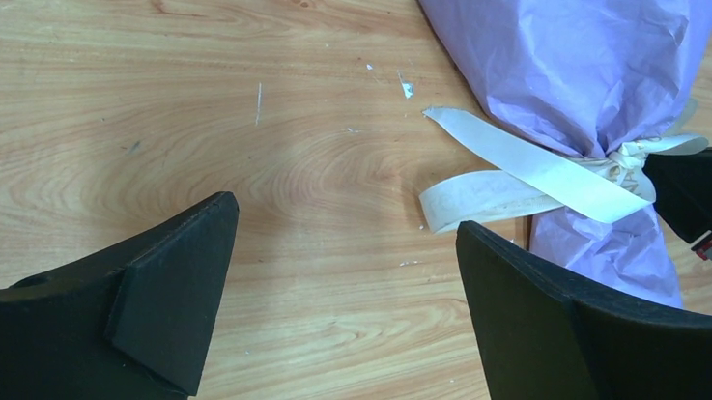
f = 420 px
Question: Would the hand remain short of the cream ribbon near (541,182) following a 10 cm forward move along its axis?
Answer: No.

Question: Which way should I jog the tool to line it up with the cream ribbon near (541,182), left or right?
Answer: Right.

